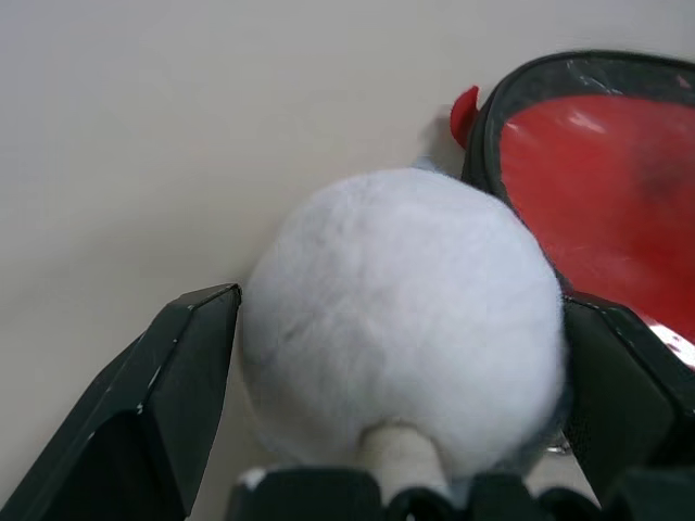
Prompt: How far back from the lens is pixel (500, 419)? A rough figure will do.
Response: 7 centimetres.

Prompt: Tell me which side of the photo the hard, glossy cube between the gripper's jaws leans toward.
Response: It's a soft, fuzzy round object, not a hard cube.

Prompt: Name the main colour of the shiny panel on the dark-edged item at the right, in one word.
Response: Red

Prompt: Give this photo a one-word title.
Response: Grasp

